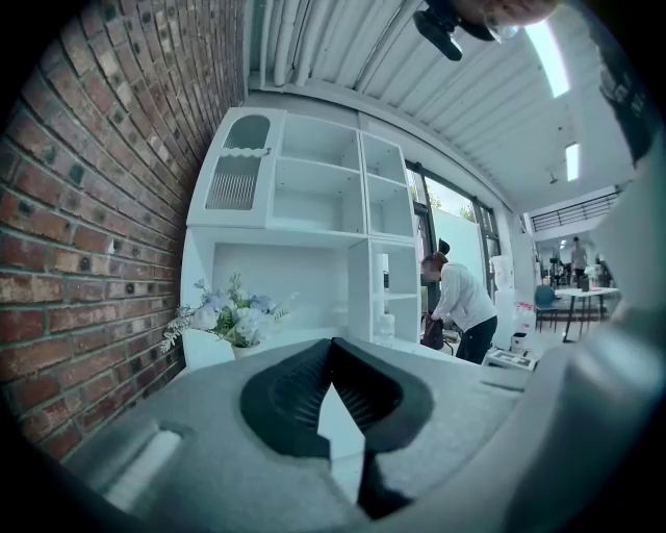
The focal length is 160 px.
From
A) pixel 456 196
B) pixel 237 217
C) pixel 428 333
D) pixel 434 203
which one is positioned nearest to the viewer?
pixel 237 217

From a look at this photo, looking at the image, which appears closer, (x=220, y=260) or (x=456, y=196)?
(x=220, y=260)

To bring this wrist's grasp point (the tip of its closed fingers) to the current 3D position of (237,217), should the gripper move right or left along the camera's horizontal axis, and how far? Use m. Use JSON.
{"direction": "left", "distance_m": 0.329}

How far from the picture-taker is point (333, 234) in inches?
23.63

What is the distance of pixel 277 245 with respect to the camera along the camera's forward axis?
0.76 meters

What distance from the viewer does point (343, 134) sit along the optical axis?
0.73 m

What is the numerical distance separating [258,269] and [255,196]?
39.4 centimetres

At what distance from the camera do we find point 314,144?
0.80 metres

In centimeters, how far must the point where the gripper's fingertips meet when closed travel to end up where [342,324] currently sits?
83.9

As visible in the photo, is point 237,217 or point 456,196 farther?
point 456,196

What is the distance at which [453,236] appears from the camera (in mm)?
1872

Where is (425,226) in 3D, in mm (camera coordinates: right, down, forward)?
(1093, -426, 1652)

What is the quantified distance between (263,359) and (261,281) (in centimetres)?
76.8

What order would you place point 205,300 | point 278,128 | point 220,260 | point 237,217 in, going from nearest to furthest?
point 205,300, point 237,217, point 278,128, point 220,260

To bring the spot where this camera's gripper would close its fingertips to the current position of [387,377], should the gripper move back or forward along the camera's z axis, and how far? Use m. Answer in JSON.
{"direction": "back", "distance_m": 0.050}

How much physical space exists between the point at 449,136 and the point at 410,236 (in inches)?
81.86

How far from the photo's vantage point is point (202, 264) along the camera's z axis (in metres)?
0.55

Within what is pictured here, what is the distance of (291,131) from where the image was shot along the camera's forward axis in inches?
27.67

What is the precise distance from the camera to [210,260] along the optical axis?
0.63 metres

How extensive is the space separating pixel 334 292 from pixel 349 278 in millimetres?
137

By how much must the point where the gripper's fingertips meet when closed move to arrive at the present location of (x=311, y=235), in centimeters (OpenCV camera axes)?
(-8.5, -16.0, 49.8)

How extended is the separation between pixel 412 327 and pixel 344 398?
0.76m

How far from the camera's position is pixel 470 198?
7.506 feet

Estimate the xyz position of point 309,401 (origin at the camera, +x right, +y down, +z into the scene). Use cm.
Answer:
(-1.3, 8.4, 7.7)

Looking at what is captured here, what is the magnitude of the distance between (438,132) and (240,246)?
2.56 meters

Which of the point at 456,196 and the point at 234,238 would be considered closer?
the point at 234,238

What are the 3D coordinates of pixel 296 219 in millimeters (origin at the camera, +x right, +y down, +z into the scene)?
(-188, -234, 811)
